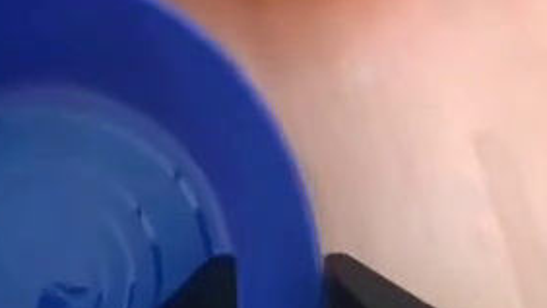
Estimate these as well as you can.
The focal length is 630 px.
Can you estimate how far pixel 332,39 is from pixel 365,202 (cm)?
4.1 cm
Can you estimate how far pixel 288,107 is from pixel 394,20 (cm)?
3.5 cm
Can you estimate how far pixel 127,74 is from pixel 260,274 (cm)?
4.8 cm
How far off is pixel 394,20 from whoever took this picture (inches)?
6.3 in
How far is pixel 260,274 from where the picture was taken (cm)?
11.9 cm
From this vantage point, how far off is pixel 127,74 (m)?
0.125 m
